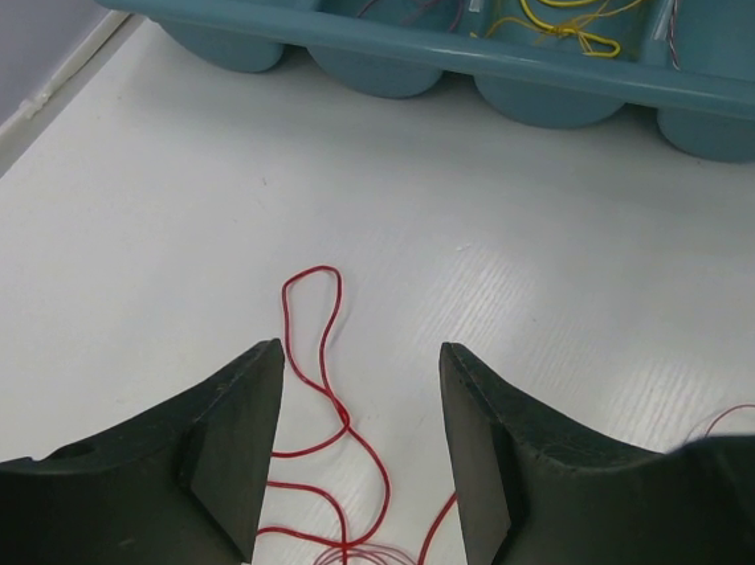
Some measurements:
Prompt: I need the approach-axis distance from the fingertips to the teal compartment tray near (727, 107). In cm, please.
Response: 17.2

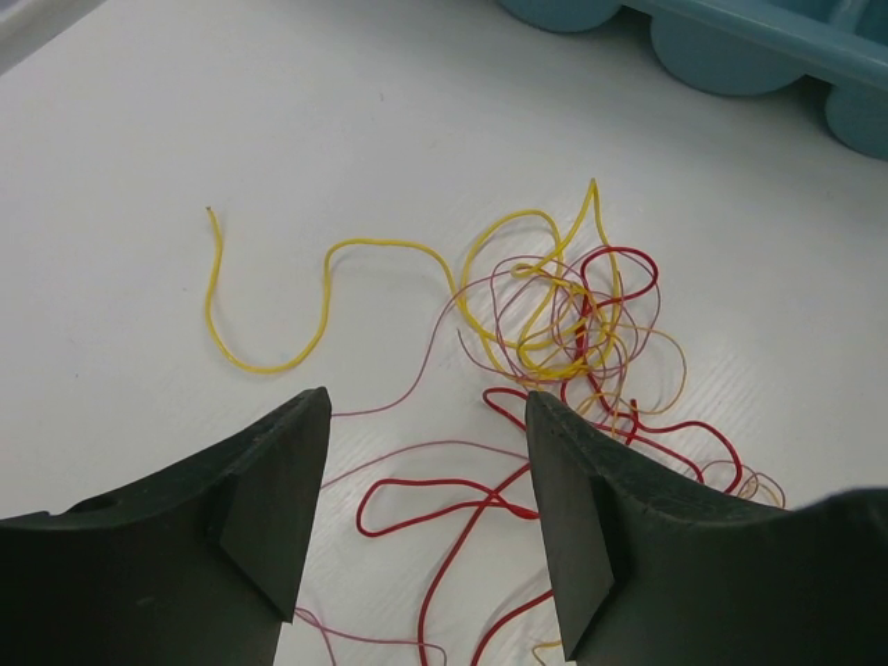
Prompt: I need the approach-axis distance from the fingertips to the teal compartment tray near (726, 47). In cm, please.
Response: 25.9

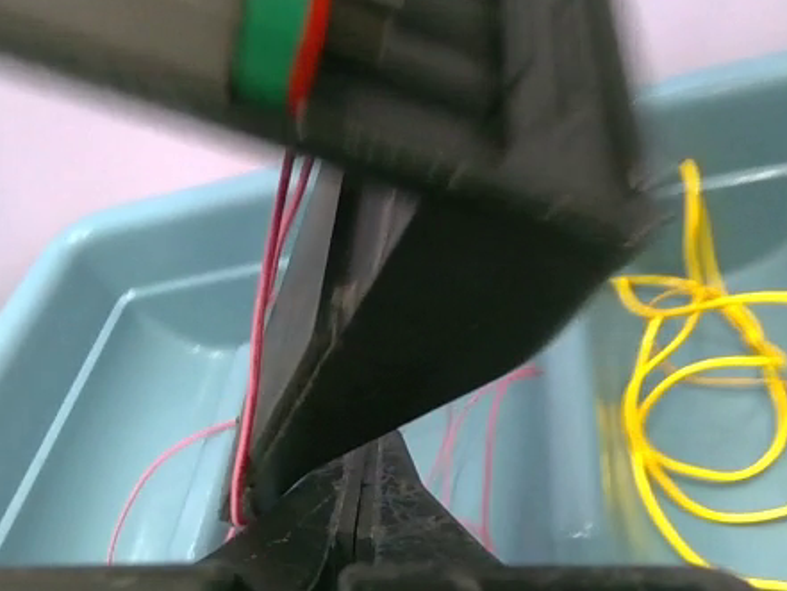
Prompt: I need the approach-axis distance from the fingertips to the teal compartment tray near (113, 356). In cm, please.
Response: 14.7

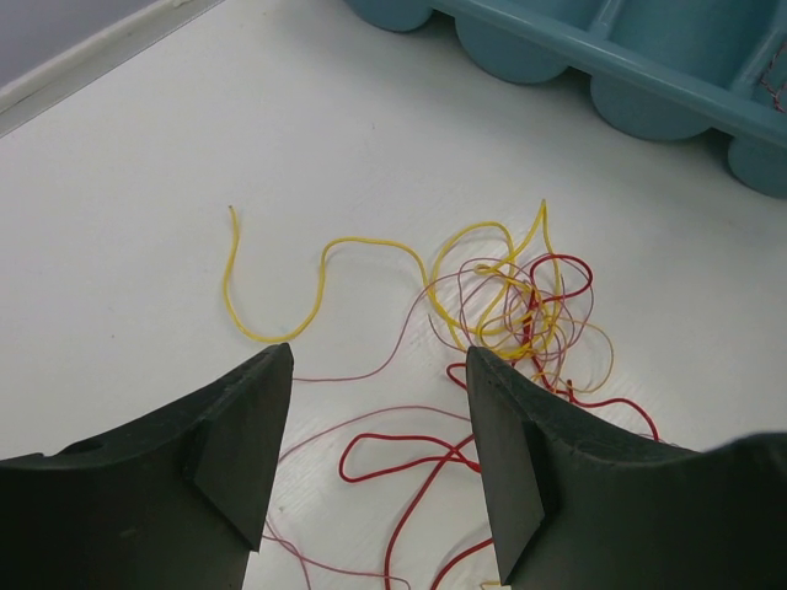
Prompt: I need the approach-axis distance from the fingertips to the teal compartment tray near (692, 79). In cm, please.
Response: 24.1

